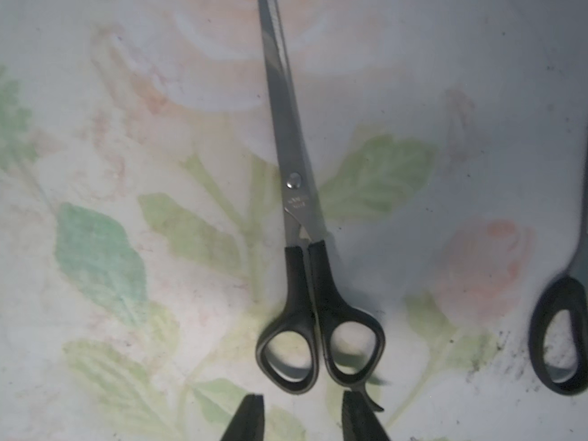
### Does pixel [180, 374] lie farther from the camera than pixel [42, 87]?
Yep.

### Does pixel [23, 154] lie farther from the camera than pixel [479, 299]?
Nope.

### From this vantage point, how far off is pixel [293, 255]? Answer in a sentence.
Pixel [293, 255] lies at roughly 12.6 cm from the camera.

### What's the z-distance of pixel [342, 148] from the camera? Answer in a sentence.
Looking through the camera, pixel [342, 148] is about 12.2 cm away.

### Pixel [323, 173] is less than 8.2 cm from camera, true?
Nope.

### How far is pixel [479, 299] located from pixel [42, 87]? Answer in a sentence.
The distance from pixel [479, 299] to pixel [42, 87] is 19.4 cm.

